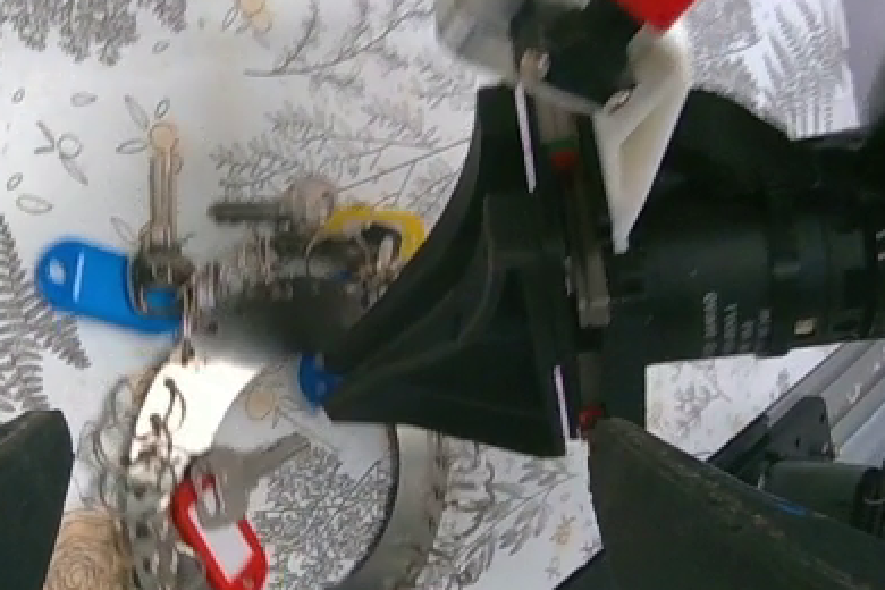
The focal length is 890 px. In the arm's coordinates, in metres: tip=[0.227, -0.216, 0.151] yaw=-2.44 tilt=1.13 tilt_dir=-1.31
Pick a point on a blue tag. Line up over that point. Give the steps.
Blue tag: pixel (87, 280)
Spot straight below the gripper: (13, 418)
Gap right in the image ≈ 0.018 m
Gap up in the image ≈ 0.040 m
Image right, in the arm's axes = (cos(yaw), sin(yaw)) = (cos(-2.44), sin(-2.44)) = (-0.764, -0.645)
Image up, in the arm's axes = (-sin(yaw), cos(yaw)) = (0.645, -0.764)
Move = gap right * image right + gap up * image up = 0.018 * (-0.764, -0.645) + 0.040 * (0.645, -0.764) = (0.012, -0.042) m
Goal = tip + move = (0.227, -0.216) + (0.012, -0.042) = (0.239, -0.258) m
Length of the move = sqrt(0.012^2 + (-0.042)^2) = 0.044 m
Already lined up (within 0.02 m)? 0.044 >= 0.02, so no
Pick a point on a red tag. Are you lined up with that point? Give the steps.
Red tag: pixel (232, 557)
Spot straight below the gripper: (13, 418)
Gap right in the image ≈ 0.075 m
Gap up in the image ≈ -0.046 m
Image right, in the arm's axes = (cos(yaw), sin(yaw)) = (cos(-2.44), sin(-2.44)) = (-0.764, -0.645)
Image up, in the arm's axes = (-sin(yaw), cos(yaw)) = (0.645, -0.764)
Move = gap right * image right + gap up * image up = 0.075 * (-0.764, -0.645) + (-0.046) * (0.645, -0.764) = (-0.087, -0.013) m
Goal = tip + move = (0.227, -0.216) + (-0.087, -0.013) = (0.140, -0.229) m
Length of the move = sqrt((-0.087)^2 + (-0.013)^2) = 0.088 m
Lined up (within 0.02 m)? 0.088 >= 0.02, so no
